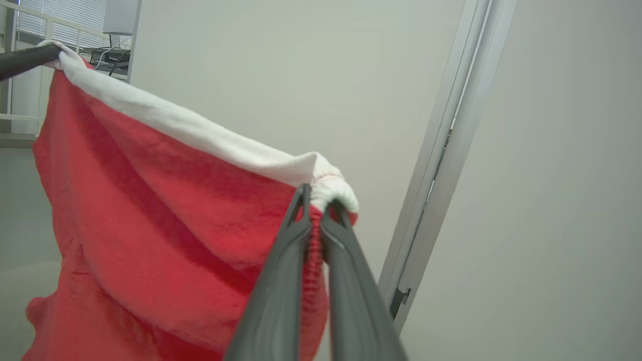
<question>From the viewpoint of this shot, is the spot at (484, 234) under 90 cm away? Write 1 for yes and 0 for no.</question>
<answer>1</answer>
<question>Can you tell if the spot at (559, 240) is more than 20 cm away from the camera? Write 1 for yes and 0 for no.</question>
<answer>1</answer>
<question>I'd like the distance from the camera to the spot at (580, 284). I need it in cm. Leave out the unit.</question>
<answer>35.2</answer>
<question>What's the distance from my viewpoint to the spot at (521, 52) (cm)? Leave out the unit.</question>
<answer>35.0</answer>
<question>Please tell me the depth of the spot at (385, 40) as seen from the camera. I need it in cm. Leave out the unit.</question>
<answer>43.2</answer>
